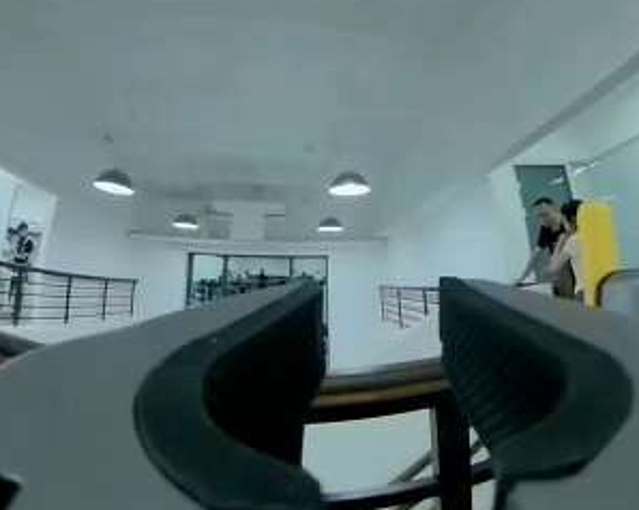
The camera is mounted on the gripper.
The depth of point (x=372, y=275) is 6.98 m.
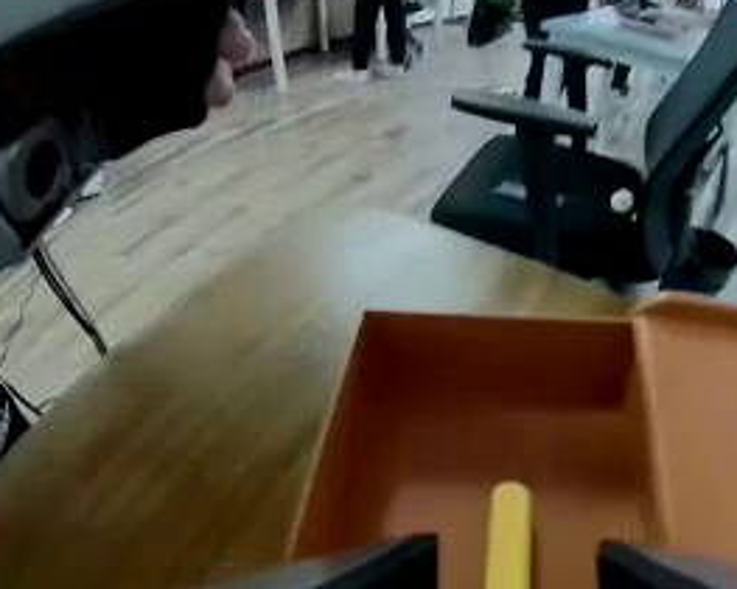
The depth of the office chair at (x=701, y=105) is 0.50 m.
